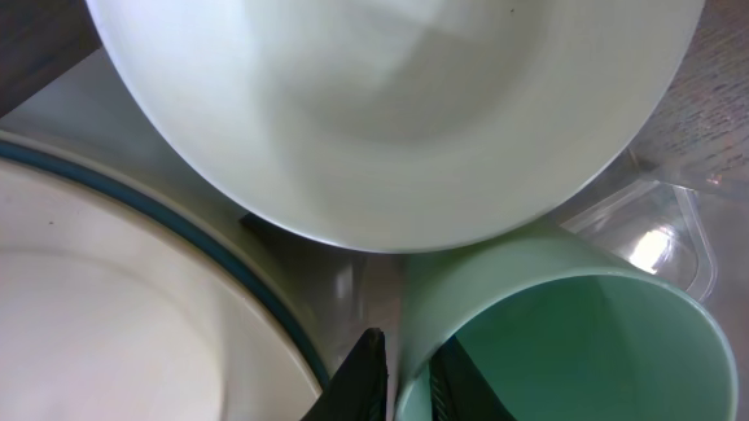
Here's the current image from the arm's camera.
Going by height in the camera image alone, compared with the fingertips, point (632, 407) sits lower.
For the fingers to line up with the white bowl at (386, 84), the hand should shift 0.3 in left.
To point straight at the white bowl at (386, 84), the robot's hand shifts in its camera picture up.
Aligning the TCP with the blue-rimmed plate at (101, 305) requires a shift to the left.
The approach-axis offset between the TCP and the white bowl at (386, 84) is 2.4 in.
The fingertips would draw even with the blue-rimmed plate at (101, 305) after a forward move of 1.5 in.
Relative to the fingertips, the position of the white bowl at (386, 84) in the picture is higher.
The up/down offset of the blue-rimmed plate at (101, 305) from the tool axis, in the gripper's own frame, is 0.8 in down.
